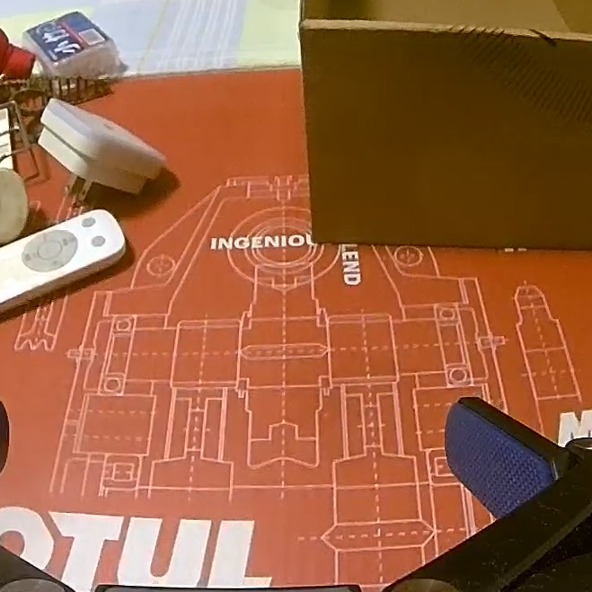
If both were moved onto an empty tray, which would take up less of its surface, the open cardboard box at 517,124 or the white plug adapter?
[1] the open cardboard box
[2] the white plug adapter
2
Which would take less wrapping paper to cover completely, the white plug adapter or the open cardboard box at 517,124?
[1] the open cardboard box
[2] the white plug adapter
2
If only the right half of the picture were blacked out, would the white plug adapter be mostly blacked out too?
[1] yes
[2] no
2
If you were moving the white remote instead, would you move it left or right, as the camera sees it, to put it dead centre?
[1] right
[2] left
1
In standard image coordinates, where y grows downward, which of the white plug adapter or the white remote has the smaller y value?
[1] the white remote
[2] the white plug adapter
2
